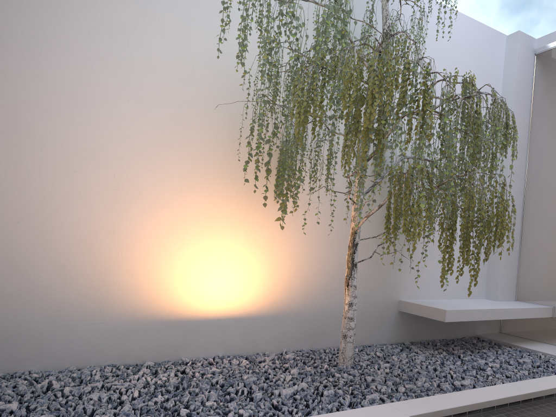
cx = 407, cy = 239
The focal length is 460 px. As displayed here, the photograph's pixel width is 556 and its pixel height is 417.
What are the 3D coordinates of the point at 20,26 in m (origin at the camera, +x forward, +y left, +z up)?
(2.71, 2.31, 1.26)

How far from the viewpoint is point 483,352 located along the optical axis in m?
4.19

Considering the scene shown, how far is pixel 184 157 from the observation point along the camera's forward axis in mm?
3245

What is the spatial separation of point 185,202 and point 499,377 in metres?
2.62

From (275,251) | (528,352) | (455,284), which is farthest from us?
(455,284)

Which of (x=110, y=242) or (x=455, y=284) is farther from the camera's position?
(x=455, y=284)

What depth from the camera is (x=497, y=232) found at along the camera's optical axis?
2.81 metres

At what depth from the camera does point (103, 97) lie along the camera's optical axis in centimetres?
295

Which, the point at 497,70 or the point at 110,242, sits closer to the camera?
the point at 110,242

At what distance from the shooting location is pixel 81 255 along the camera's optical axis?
9.54ft

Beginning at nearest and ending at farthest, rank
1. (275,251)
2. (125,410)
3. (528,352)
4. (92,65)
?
(125,410) < (92,65) < (275,251) < (528,352)

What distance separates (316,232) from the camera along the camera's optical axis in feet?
12.6

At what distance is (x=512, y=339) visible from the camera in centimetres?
482

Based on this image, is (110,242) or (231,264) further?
(231,264)

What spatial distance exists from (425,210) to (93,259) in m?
2.16

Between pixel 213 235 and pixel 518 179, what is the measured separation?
320 cm

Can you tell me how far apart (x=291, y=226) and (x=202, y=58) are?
4.54ft

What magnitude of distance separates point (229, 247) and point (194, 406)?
138 cm

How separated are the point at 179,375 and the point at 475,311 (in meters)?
2.34

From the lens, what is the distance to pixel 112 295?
119 inches

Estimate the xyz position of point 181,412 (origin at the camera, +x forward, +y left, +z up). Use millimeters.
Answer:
(2240, 1087, -851)

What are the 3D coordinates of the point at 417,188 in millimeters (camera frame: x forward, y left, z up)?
(2690, -61, 299)

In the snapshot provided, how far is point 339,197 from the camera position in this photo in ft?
13.0
